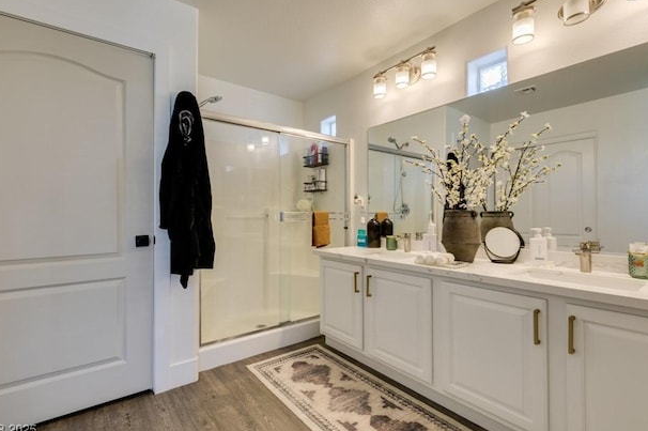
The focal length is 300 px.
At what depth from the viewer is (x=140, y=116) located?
1857mm

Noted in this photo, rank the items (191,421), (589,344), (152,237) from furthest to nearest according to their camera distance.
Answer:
(152,237), (191,421), (589,344)

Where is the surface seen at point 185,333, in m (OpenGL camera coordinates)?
(-0.92, -0.78, -1.99)

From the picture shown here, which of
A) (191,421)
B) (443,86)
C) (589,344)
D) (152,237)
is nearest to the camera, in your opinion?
(589,344)

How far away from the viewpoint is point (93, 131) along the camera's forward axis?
172cm

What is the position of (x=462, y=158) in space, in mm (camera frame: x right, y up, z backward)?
(931, 382, -2052)

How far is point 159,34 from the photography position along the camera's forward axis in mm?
1915

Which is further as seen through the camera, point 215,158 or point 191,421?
point 215,158

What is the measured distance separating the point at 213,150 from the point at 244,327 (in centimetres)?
151

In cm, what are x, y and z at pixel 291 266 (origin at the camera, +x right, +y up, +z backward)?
(-32, -50, -294)

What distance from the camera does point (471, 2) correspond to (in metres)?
2.00

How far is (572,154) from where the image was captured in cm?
171

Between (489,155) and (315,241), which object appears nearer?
(489,155)

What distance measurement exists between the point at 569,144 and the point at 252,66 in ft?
8.52

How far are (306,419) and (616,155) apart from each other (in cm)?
213

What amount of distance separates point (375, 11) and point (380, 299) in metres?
1.98

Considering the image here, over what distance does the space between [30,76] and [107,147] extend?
1.52ft

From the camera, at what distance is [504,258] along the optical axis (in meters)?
1.84

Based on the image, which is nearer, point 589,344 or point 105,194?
point 589,344

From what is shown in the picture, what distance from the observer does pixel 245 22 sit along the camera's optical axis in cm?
224

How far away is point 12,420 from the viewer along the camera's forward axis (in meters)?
1.51

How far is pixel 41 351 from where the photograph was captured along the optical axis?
1.58 metres

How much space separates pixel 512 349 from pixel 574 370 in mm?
221
